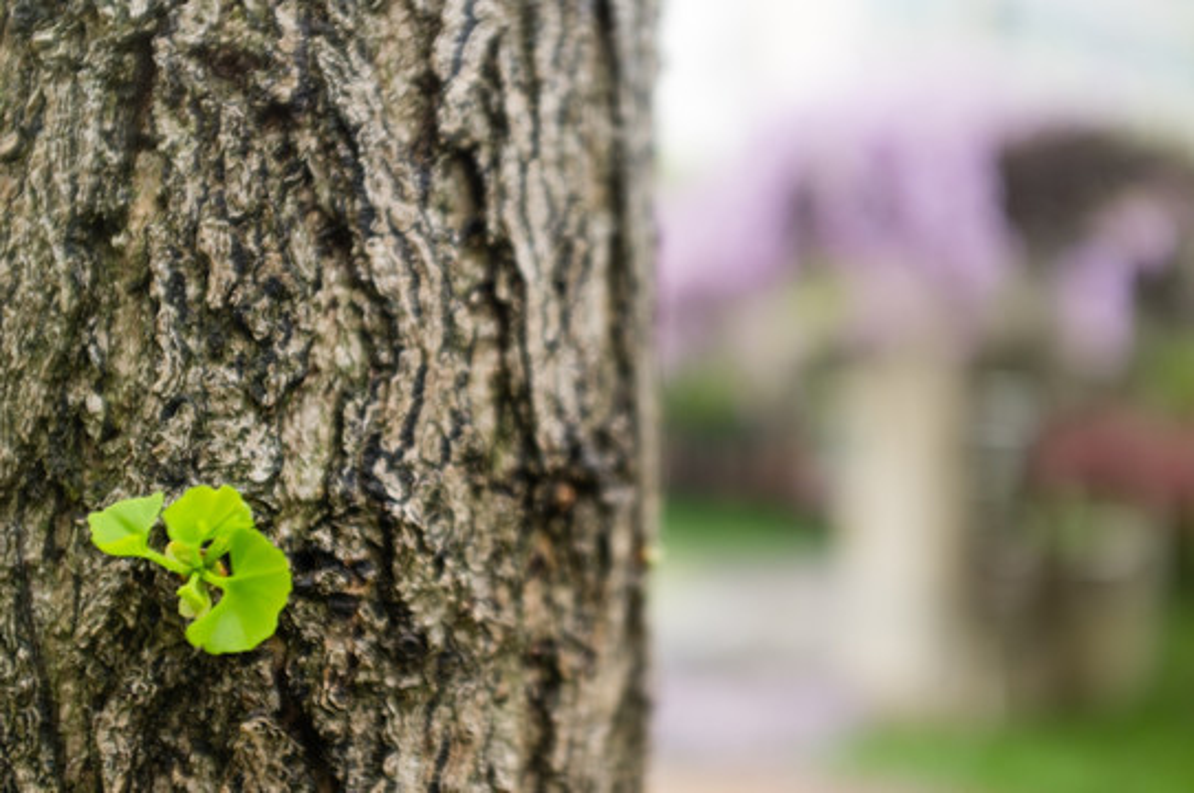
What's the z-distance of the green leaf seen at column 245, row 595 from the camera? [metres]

0.504 metres

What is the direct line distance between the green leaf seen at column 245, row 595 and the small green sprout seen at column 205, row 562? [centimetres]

1.3 centimetres

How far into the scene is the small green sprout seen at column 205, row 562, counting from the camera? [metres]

0.503 metres

